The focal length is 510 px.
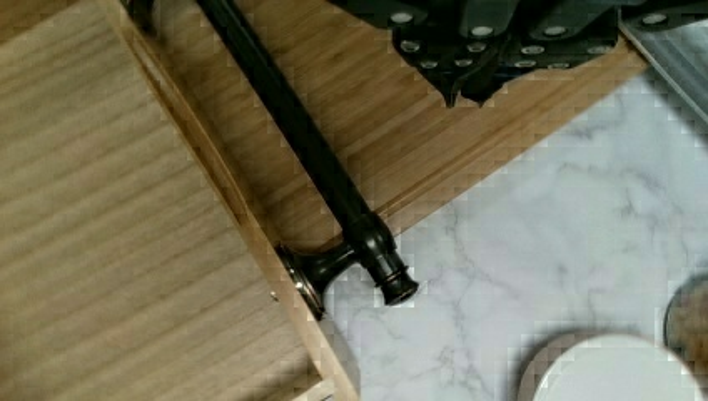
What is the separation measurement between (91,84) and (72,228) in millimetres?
109

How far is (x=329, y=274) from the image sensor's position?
0.314m

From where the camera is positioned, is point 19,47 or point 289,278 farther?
point 19,47

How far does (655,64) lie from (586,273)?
165 millimetres

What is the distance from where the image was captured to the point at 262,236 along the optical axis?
293 millimetres

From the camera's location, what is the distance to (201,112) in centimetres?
36.3

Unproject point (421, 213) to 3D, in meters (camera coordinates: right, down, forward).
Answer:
(0.045, 0.014, 0.386)

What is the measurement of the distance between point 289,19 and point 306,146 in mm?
132

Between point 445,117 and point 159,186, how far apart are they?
0.724 ft

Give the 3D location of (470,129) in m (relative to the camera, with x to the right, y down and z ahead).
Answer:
(0.083, -0.050, 0.393)

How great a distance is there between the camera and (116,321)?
14.72 inches

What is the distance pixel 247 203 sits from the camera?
0.307 meters

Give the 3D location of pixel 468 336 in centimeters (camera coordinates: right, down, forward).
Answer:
(8.0, 10.6, 38.7)

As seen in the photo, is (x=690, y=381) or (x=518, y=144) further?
(x=518, y=144)

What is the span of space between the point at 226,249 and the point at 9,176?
0.171 m

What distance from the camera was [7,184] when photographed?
0.383 m

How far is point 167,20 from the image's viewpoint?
0.409m

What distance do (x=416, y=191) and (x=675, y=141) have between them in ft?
0.692

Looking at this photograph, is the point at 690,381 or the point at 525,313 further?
the point at 525,313

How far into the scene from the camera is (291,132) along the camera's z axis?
33.5 cm

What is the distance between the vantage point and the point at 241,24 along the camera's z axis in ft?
1.135
